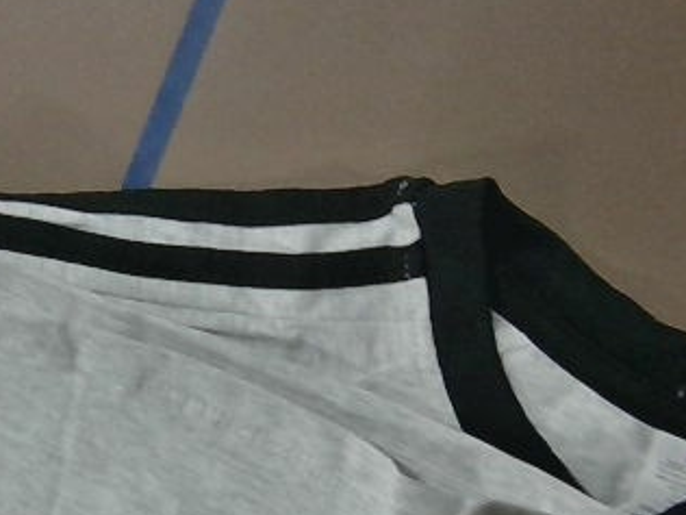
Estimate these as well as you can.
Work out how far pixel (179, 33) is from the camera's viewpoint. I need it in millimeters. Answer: 332 millimeters from the camera.
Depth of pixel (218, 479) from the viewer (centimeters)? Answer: Approximately 31.9 centimeters.
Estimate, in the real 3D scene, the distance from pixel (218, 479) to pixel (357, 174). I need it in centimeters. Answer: ~10.7 centimeters
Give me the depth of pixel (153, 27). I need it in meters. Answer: Looks like 0.334 meters.
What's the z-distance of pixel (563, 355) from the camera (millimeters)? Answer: It's about 294 millimeters away.
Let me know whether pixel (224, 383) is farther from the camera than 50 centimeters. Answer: No
